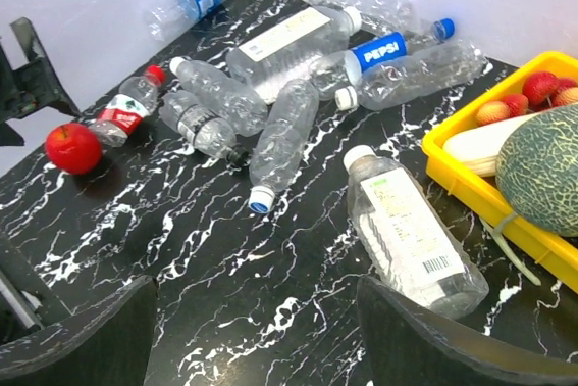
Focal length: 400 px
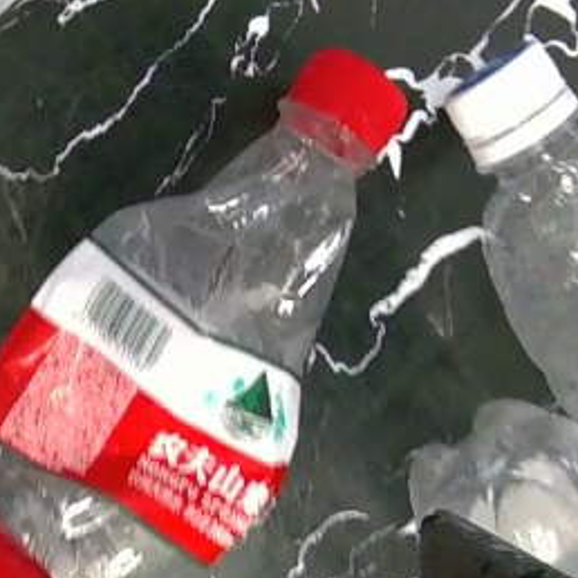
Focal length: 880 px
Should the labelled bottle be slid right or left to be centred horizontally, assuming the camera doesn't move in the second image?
right

